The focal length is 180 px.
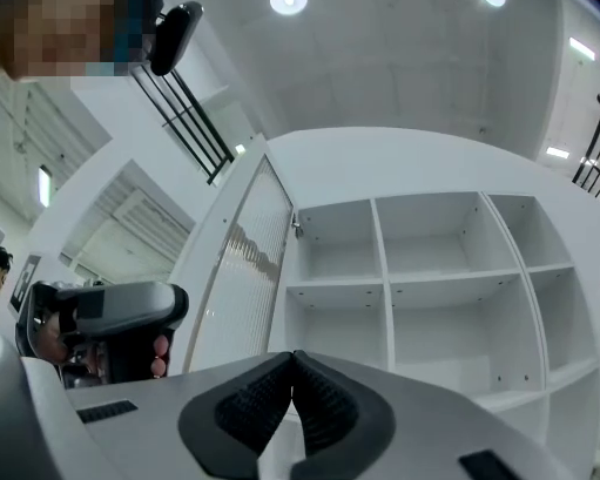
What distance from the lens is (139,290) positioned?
0.088 metres

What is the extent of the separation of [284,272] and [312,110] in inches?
175.20

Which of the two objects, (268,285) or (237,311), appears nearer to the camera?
(237,311)

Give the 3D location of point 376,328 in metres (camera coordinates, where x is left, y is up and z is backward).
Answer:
(-0.273, -0.304, -0.552)

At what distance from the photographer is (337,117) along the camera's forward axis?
3.755m

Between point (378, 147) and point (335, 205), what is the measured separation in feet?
3.480

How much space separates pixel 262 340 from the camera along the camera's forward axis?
359 mm

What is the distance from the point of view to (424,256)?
663 mm

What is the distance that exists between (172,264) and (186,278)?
11.010ft

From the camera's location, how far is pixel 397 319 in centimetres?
54.5

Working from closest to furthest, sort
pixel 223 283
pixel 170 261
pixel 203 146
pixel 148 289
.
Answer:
pixel 148 289 → pixel 223 283 → pixel 203 146 → pixel 170 261

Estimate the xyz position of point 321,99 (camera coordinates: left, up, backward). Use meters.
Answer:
(-0.489, 3.149, -3.468)

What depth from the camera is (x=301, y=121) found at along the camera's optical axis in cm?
391.9

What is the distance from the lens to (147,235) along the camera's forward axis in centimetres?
216.7

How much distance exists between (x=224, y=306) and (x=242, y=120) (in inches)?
162.39

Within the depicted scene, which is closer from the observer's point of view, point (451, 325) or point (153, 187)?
point (451, 325)

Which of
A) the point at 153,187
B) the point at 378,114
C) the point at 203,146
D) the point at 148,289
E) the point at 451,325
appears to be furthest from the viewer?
the point at 378,114

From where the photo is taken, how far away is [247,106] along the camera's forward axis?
9.996ft

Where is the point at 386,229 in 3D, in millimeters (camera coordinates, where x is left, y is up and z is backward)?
(-365, 49, -713)

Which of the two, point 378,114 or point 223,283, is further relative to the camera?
point 378,114

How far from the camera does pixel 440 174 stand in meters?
0.935

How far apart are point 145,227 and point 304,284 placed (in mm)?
2726

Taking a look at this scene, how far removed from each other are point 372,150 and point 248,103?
9.994 ft
